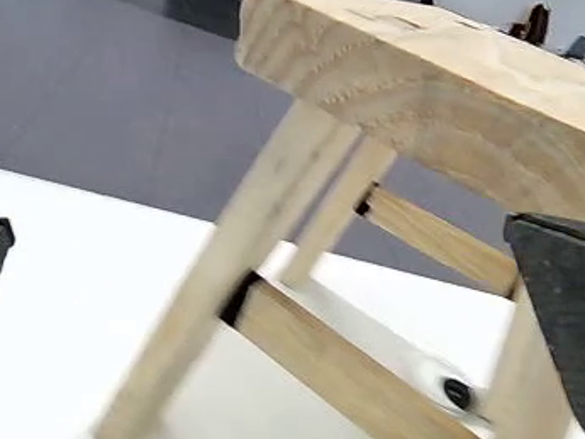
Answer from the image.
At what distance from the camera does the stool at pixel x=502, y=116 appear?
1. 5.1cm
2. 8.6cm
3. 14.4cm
3
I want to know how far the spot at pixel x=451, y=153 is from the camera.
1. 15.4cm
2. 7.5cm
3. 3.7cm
1
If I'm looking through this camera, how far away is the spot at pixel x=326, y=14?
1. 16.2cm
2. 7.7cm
1
